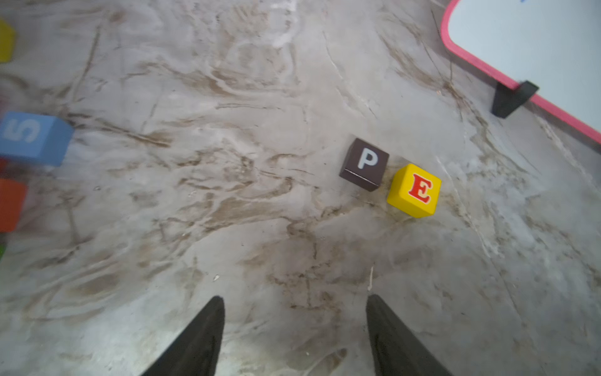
Q1. How distant is the yellow block at pixel (416, 185) from the gripper fingertips?
A) 20.1 cm
B) 12.2 cm
C) 33.0 cm
A1. B)

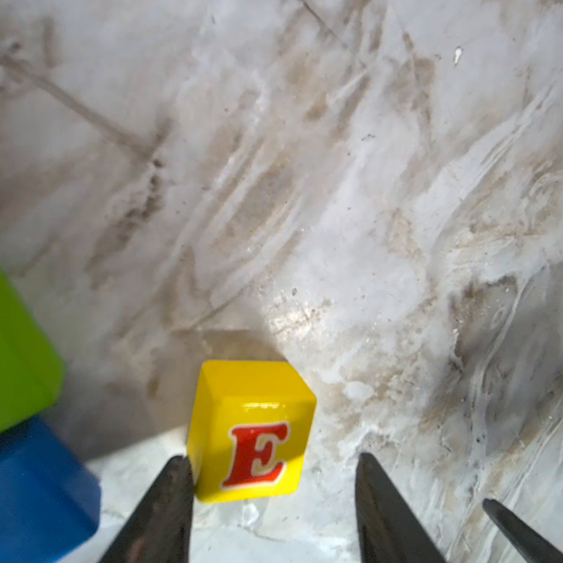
Q2. How distant is the light-blue block at pixel (1, 509) from the gripper fingertips?
A) 6.1 cm
B) 1.6 cm
C) 11.8 cm
D) 3.2 cm
A2. A)

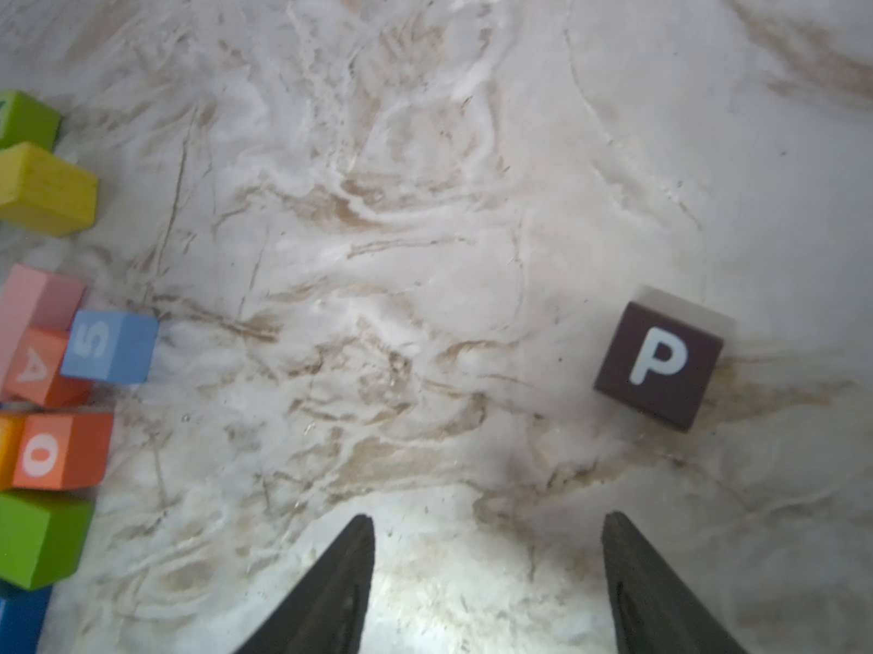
Q3. How distant is the dark brown block at pixel (655, 373) from the gripper fingertips?
A) 3.6 cm
B) 6.5 cm
A3. B)

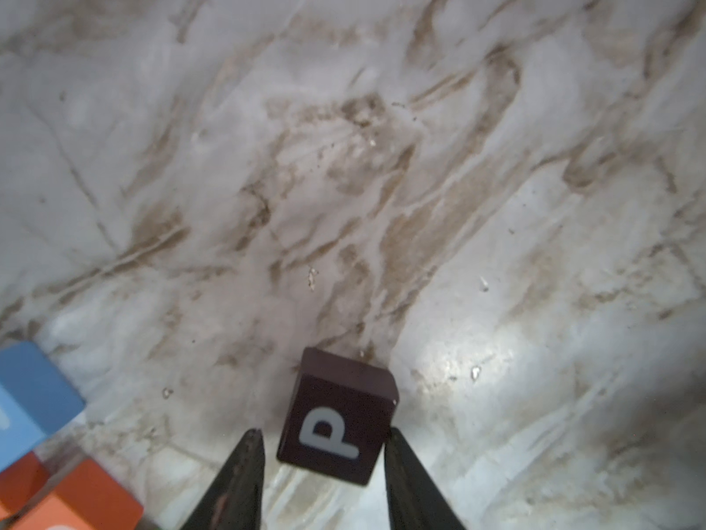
Q4. How distant is the block at pixel (344, 402) from the gripper fingertips?
A) 4.7 cm
B) 2.2 cm
C) 10.1 cm
A4. B)

